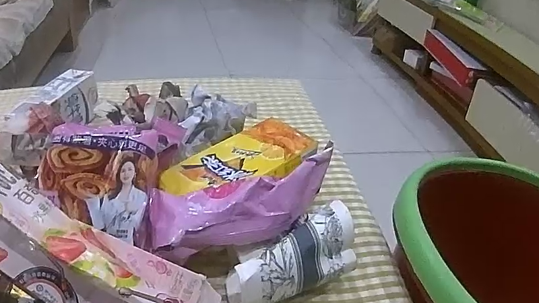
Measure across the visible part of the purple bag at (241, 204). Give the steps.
Physical span ≈ 4.0 cm
Opposite edges: (236, 181), (251, 243)
Apparent span = √((251 − 236)² + (243 − 181)²) = 64 px
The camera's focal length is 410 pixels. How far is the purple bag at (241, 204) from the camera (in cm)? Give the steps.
Depth = focal length × physical span ÷ apparent span = 410 × 4.0 ÷ 64 = 25.6 cm
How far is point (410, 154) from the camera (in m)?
1.195
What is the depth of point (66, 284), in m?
0.200
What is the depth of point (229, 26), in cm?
215.3
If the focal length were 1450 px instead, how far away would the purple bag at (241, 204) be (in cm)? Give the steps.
Depth = focal length × physical span ÷ apparent span = 1450 × 4.0 ÷ 64 = 90.6 cm
